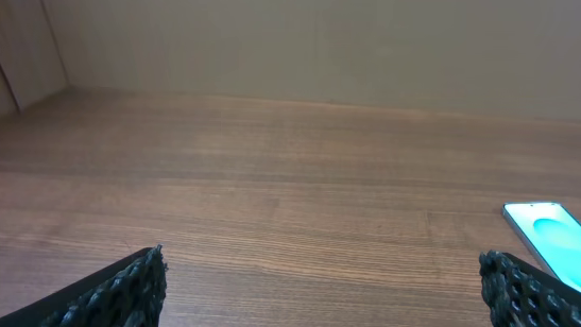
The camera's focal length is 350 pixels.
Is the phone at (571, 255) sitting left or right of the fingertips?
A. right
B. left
A

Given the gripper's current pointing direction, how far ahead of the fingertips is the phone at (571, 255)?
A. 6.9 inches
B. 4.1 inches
A

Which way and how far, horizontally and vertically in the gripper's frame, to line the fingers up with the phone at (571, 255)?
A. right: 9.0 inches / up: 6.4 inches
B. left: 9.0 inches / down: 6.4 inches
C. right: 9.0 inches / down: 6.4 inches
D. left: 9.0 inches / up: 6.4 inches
C

